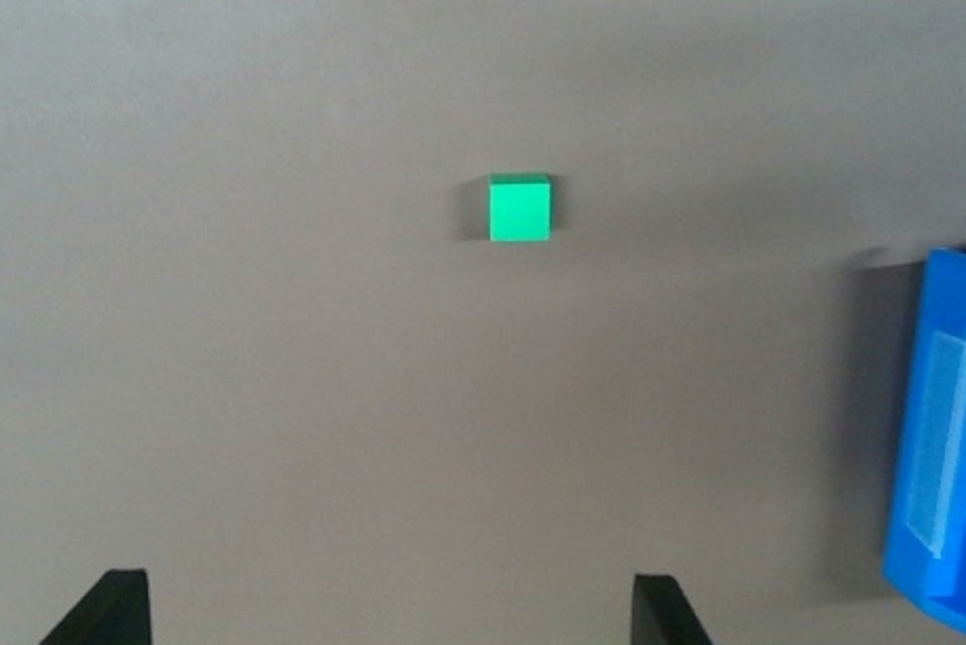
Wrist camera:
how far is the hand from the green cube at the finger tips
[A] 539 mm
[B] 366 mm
B
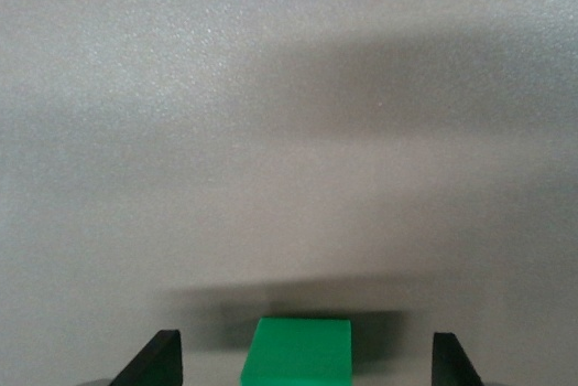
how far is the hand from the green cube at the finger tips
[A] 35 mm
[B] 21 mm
A
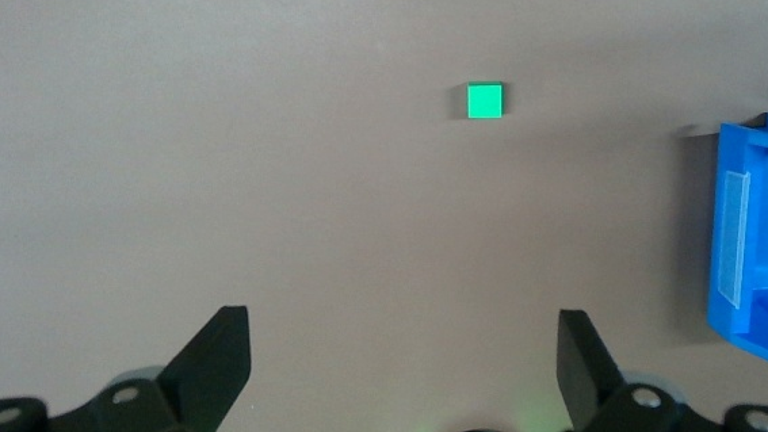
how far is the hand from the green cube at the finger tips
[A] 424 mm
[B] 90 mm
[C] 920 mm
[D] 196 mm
A
